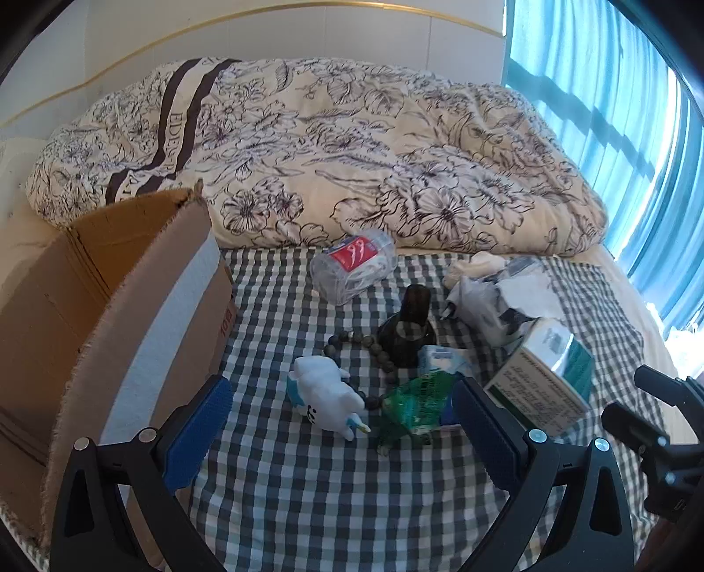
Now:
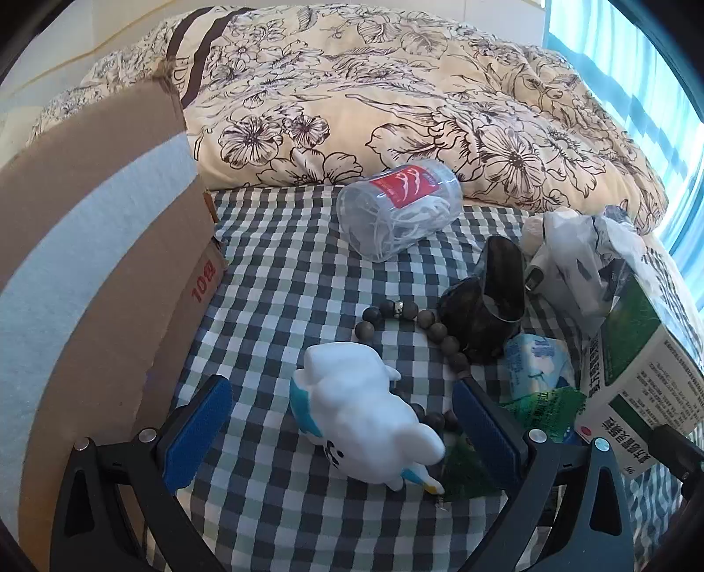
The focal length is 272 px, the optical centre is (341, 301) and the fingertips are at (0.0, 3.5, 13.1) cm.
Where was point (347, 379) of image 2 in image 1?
[316, 372]
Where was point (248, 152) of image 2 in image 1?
[244, 223]
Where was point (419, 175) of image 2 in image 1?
[363, 245]
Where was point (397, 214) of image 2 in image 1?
[348, 275]
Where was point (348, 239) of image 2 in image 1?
[319, 289]
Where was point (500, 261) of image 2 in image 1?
[414, 303]
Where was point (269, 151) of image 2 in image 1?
[260, 222]
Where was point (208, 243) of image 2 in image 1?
[229, 300]
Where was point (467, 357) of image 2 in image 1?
[394, 363]
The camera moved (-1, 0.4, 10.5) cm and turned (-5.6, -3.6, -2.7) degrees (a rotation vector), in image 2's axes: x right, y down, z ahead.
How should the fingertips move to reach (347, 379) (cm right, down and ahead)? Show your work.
Match in image 1: (316, 372)
Lens distortion: small
With the camera's turn undone = (316, 372) rotated by (5.6, 3.6, 2.7) degrees = (331, 343)
Parallax in y = 343 - 379 = -36 px
Pixels from centre = 343 - 301 = 42 px
Depth = (focal length * move down - pixels from centre * move ahead) / parallax = (272 * 0.4 - 42 * 10.5) / (-36) = (108.8 - 441) / (-36) = -332.2 / (-36) = 9.2 cm
Right of the camera = (x - centre x) * depth / focal length = (347 - 341) * 9.2 / 272 = 0.2 cm
Down from the camera = (y - centre y) * depth / focal length = (379 - 301) * 9.2 / 272 = 2.6 cm
From the fingertips = (right, down, depth) - fingertips = (0.2, 2.6, 9.2) - (0.0, 3.5, 13.1) = (0.2, -0.9, -3.9) cm
Between the fingers? maybe
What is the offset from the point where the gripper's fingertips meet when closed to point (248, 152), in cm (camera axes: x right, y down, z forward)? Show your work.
Match in image 1: (244, 223)
Lens distortion: too large to triangulate
Depth ≈ 23.0 cm
Right of the camera ≈ -9.2 cm
Down from the camera ≈ -14.9 cm
From the fingertips = (right, down, depth) - fingertips = (-9.2, -14.9, 23.0) - (0.0, 3.5, 13.1) = (-9.2, -18.4, 9.9) cm
Between the fingers? no
